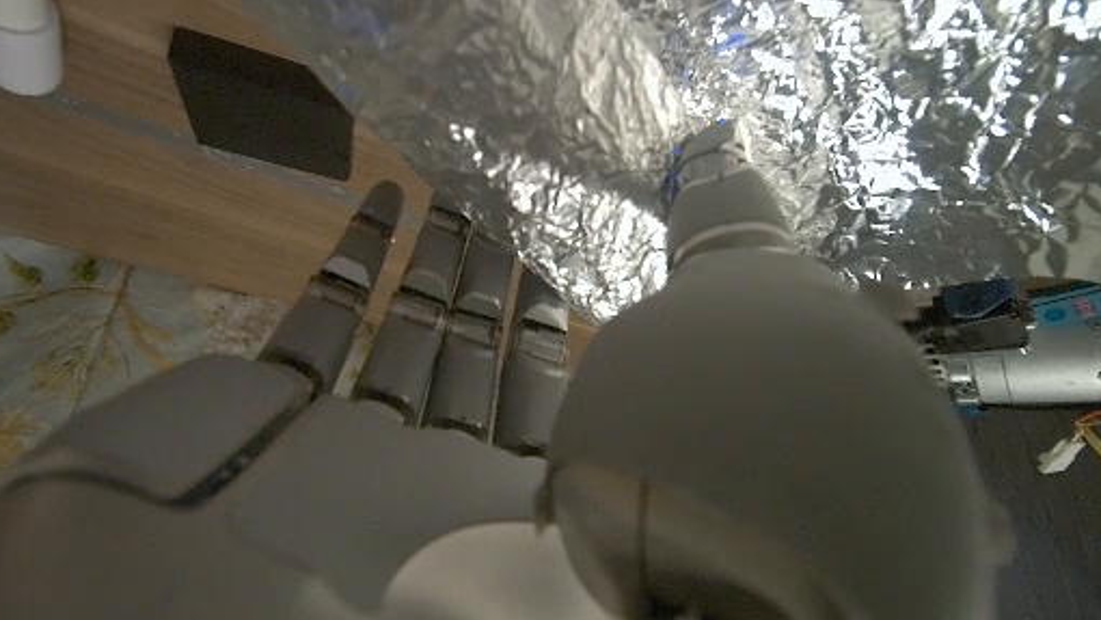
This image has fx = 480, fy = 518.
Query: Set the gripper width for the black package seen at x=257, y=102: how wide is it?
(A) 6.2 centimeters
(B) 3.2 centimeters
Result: A
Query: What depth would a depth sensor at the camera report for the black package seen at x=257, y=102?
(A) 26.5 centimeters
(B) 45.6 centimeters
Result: A
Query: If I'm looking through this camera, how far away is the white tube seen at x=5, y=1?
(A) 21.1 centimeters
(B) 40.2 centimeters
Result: A
